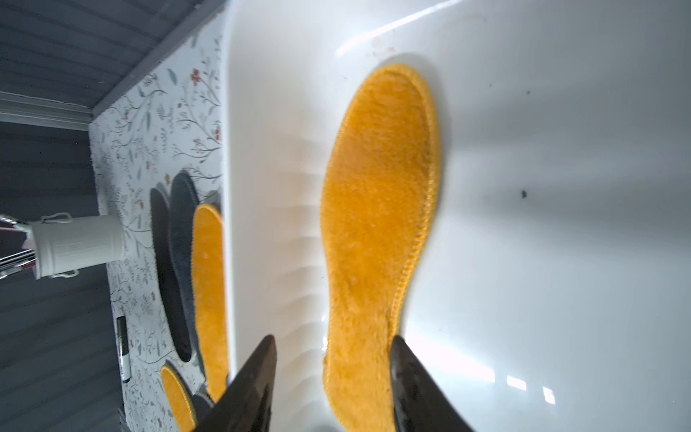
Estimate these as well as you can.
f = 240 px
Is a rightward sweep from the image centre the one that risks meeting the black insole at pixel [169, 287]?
No.

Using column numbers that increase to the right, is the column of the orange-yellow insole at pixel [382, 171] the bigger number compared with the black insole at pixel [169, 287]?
Yes.

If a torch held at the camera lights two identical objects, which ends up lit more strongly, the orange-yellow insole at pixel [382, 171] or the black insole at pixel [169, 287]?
The orange-yellow insole.

